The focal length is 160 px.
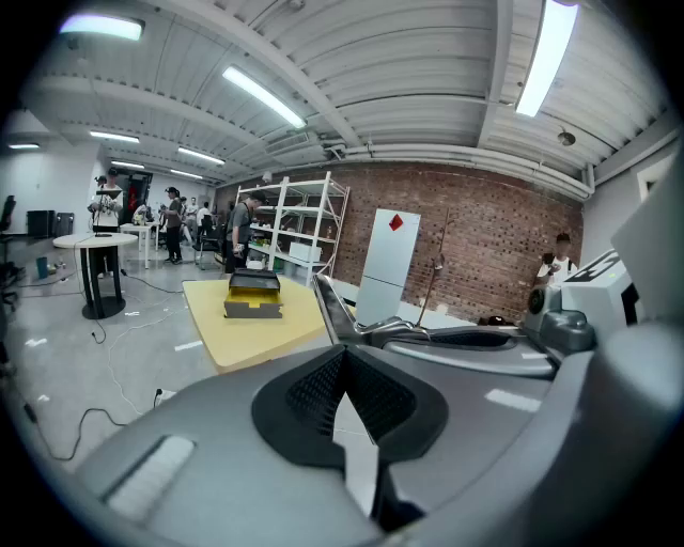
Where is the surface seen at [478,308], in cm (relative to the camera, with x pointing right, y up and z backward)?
(598.5, -163.6, -603.3)

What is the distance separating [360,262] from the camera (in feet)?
29.083

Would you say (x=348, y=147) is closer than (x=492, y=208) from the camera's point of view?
No

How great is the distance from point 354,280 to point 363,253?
1596 mm

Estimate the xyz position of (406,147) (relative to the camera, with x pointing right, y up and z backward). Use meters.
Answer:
(2.818, 5.763, -6.154)

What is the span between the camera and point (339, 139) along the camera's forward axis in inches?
296.42

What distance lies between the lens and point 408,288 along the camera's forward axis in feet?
25.124

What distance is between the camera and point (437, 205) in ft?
22.247

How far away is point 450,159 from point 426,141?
1.698 metres

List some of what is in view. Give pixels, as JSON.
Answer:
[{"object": "container", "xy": [253, 294]}]

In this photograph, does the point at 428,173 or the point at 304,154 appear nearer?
the point at 428,173

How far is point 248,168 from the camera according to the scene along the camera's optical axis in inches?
495.65

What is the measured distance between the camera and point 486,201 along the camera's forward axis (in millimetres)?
5606

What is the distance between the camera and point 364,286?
22.051 ft

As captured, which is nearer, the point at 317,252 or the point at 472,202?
the point at 472,202

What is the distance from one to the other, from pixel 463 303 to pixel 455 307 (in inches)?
14.72

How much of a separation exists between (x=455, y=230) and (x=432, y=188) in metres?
2.345

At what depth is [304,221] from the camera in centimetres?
1059.5
